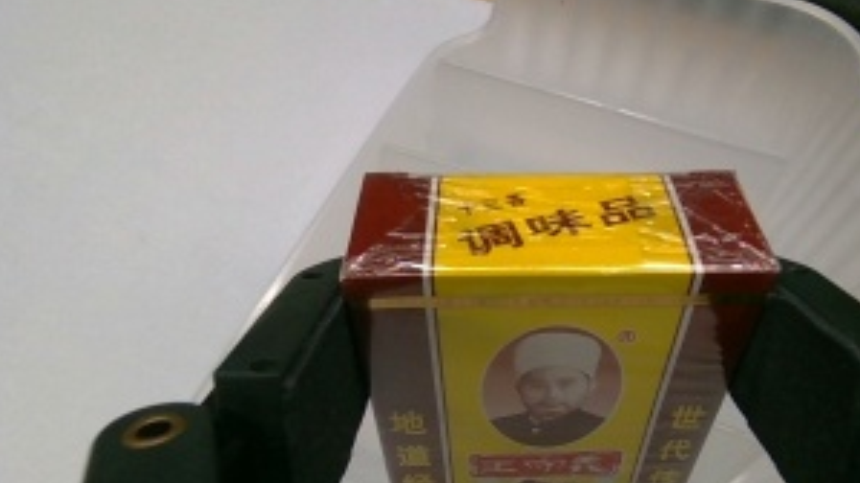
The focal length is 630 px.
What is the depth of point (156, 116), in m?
0.280
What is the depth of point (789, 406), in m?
0.080
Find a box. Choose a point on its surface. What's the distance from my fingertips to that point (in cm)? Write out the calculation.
Where the fingertips would meet: at (546, 289), depth ≈ 11.2 cm
Box: at (553, 291), depth ≈ 8.1 cm
Forward = object depth - fingertip depth = 8.1 - 11.2 = -3.1 cm
Right of the fingertips ≈ -0.1 cm
Down from the fingertips ≈ -0.1 cm
Total distance = sqrt(forward^2 + right^2 + down^2) = sqrt((-3.1)^2 + (-0.1)^2 + (-0.1)^2) = 3.1 cm
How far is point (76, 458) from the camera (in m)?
0.192
